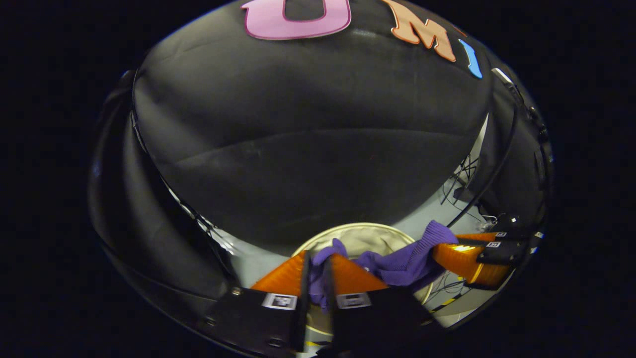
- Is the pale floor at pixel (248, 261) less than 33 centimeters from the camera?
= No.
